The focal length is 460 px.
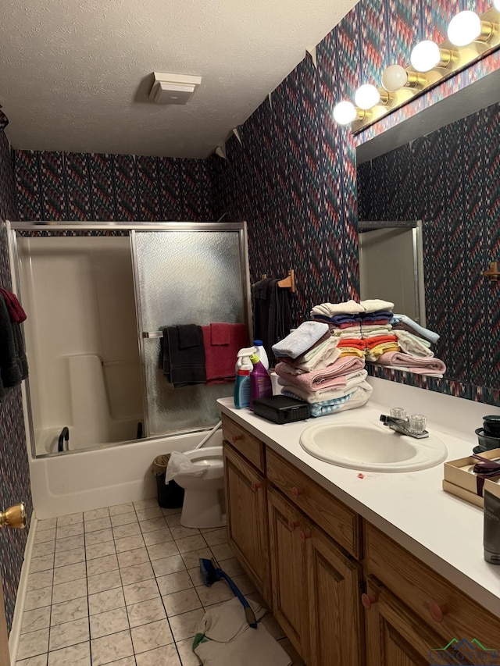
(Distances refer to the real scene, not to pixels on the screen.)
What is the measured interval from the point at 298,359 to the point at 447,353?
542 millimetres

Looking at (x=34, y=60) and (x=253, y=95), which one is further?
(x=253, y=95)

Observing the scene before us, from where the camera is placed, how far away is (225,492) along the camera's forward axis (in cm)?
220

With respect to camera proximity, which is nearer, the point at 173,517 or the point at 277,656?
the point at 277,656

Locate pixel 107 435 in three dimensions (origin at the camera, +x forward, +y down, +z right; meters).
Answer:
(3.67, 0.81, -1.13)

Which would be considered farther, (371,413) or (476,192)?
(371,413)

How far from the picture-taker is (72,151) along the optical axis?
3.38m

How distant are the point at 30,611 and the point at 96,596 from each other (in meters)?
0.27

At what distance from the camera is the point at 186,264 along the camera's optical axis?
2.97 metres

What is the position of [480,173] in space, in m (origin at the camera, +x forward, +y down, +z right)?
(1.35, -0.47, 0.67)

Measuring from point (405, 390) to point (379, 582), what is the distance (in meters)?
0.83

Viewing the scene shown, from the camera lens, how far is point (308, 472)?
129 centimetres

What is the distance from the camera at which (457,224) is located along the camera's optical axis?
1.43 m

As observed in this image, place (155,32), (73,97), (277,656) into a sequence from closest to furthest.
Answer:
(277,656) → (155,32) → (73,97)

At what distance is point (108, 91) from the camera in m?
2.49

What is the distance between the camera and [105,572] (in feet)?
7.30

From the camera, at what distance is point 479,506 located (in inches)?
38.0

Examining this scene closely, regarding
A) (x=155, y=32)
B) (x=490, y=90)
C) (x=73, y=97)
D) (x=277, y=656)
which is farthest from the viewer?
(x=73, y=97)

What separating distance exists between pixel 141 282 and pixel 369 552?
7.26 ft

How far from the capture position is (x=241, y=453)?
192cm

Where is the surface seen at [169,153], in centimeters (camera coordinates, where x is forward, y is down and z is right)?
(355, -138, -62)

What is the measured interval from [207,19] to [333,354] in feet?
4.84

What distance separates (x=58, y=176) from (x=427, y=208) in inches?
111
